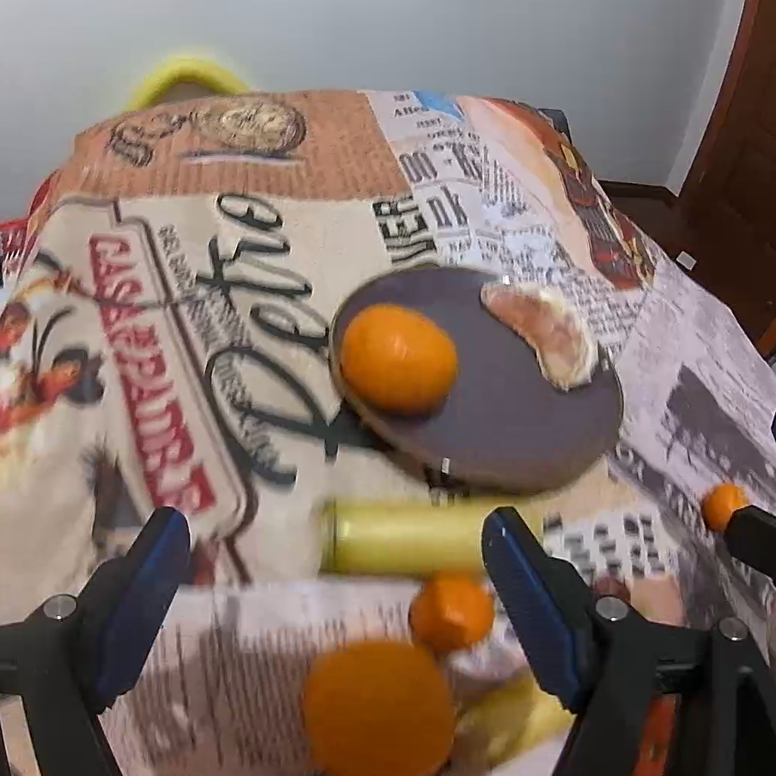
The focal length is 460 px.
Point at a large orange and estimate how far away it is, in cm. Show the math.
Position in the image: (397, 359)
Edges: (345, 330), (450, 390)
Span in the image = √((450 − 345)² + (390 − 330)²) = 121 px
Real span ≈ 6.3 cm
Distance = focal length × real span ÷ span in the image = 460 × 6.3 ÷ 121 = 24.0 cm
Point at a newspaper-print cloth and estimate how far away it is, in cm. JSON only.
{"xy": [154, 359], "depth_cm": 29.1}
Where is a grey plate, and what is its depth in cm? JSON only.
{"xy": [506, 430], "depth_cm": 25.7}
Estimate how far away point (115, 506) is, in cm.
21.0
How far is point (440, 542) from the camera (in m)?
0.197
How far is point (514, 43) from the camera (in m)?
1.058
